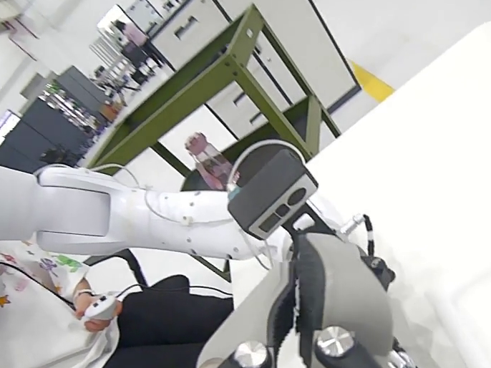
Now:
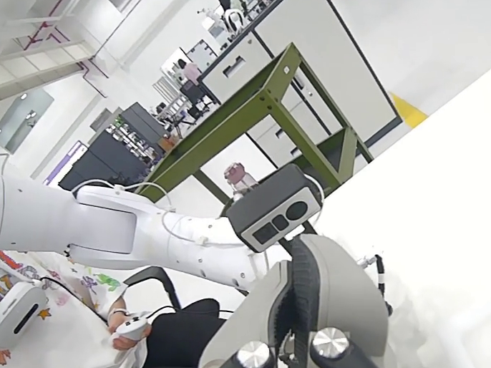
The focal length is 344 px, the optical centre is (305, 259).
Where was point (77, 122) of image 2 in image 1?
[5, 89]
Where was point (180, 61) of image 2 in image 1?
[118, 21]
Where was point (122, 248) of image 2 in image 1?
[97, 231]
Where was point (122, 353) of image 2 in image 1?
[93, 335]
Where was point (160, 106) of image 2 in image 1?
[99, 70]
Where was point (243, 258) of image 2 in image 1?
[234, 234]
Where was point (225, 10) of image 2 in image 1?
out of view
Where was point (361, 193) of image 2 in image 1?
[338, 164]
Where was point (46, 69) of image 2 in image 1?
out of view
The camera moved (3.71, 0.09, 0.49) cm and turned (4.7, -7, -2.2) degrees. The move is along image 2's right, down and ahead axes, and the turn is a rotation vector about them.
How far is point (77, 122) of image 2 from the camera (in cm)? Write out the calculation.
Match in image 1: (5, 89)
Lens distortion: too large to triangulate
Depth by eye ≈ 550.9 cm
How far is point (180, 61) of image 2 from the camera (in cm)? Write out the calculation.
Match in image 1: (118, 21)
Lens distortion: too large to triangulate
Depth by eye ≈ 541.6 cm
